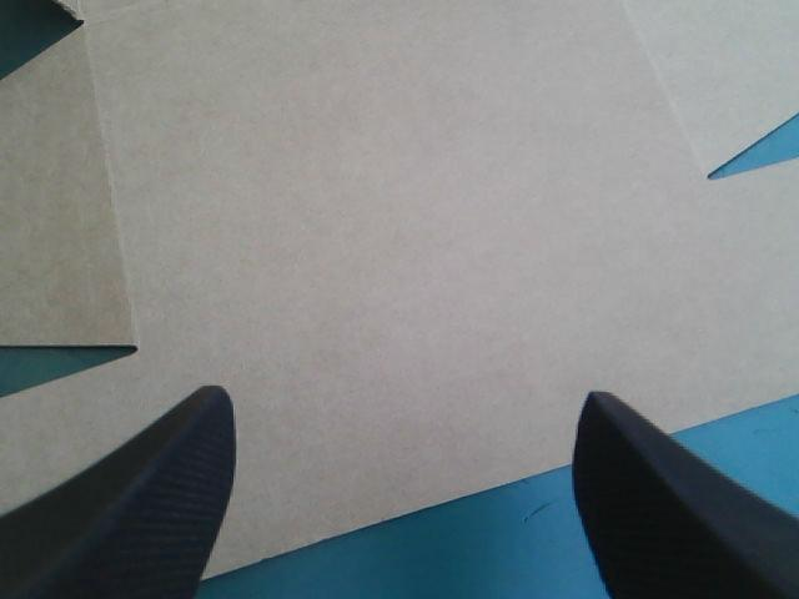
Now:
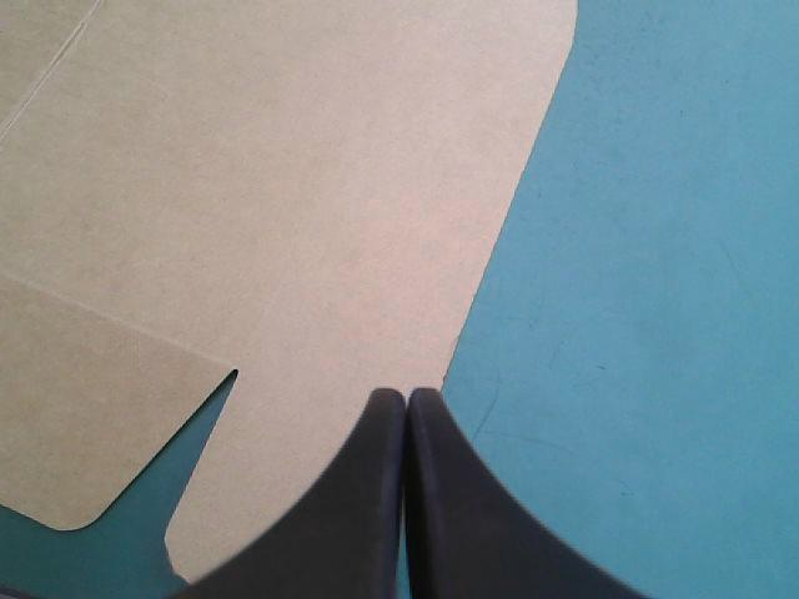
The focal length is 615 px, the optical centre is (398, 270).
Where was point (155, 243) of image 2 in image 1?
[260, 220]
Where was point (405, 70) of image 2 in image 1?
[558, 18]
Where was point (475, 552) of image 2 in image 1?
on the gripper
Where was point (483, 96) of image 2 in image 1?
[658, 50]
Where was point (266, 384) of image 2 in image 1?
[376, 392]
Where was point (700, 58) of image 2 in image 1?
out of view
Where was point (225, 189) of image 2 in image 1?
[339, 159]
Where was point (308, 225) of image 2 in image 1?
[432, 205]
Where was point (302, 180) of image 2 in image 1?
[428, 151]
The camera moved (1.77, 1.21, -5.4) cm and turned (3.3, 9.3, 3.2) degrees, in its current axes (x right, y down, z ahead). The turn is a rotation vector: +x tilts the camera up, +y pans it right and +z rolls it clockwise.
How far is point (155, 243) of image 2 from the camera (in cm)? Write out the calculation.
In image 1: (260, 220)
Lens distortion: small
With the camera's turn undone = (260, 220) rotated by (-3.3, -9.3, -3.2) degrees = (149, 265)
Disparity in y = 265 - 243 = 22 px
Pixels from centre = 265 - 270 = -5 px
Depth = (focal length * move down - pixels from centre * move ahead) / disparity = (615 * 1.21 - (-5) * (-5.4)) / 22 = (744.15 - 27) / 22 = 717.15 / 22 = 32.6 cm
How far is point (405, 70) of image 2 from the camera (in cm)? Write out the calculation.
In image 1: (558, 18)
Lens distortion: small
With the camera's turn undone = (558, 18) rotated by (-3.3, -9.3, -3.2) degrees = (440, 59)
Disparity in x = 440 - 405 = 35 px
Pixels from centre = 440 - 398 = 42 px
Depth = (focal length * move right - pixels from centre * move ahead) / disparity = (615 * 1.77 - 42 * (-5.4)) / 35 = (1088.55 - (-226.8)) / 35 = 1315.35 / 35 = 37.6 cm
